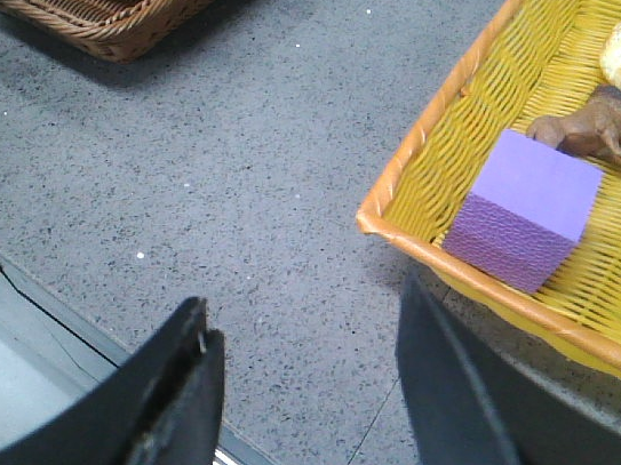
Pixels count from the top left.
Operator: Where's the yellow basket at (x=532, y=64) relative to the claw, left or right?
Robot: right
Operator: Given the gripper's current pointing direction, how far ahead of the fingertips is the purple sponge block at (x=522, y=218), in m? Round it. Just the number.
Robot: 0.18
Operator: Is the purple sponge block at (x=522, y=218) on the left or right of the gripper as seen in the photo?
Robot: right
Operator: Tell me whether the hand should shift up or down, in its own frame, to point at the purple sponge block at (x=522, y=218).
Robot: down
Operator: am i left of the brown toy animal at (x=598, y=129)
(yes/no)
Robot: Yes
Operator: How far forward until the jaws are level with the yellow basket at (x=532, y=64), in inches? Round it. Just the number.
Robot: 14
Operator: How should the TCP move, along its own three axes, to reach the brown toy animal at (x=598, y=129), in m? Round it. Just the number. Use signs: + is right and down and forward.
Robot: (0.20, 0.03, 0.28)
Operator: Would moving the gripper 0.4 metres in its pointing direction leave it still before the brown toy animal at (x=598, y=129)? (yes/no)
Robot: No
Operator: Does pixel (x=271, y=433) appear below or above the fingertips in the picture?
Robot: Below
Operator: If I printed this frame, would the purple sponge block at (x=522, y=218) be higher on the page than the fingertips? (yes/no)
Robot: Yes
